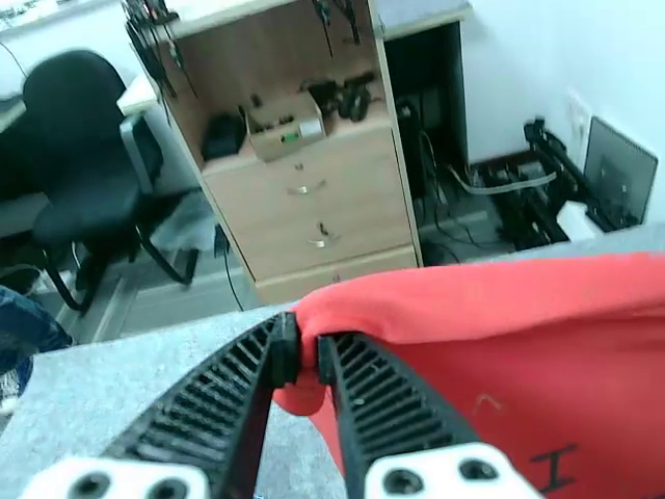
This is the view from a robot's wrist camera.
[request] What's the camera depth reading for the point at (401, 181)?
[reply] 1.29 m
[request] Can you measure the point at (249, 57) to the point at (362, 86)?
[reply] 0.31 m
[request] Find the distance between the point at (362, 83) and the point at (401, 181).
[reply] 0.29 m
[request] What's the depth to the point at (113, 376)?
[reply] 0.68 m
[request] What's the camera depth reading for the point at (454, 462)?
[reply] 0.07 m
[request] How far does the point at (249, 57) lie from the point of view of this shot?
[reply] 1.28 m
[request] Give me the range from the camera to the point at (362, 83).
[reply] 1.31 m
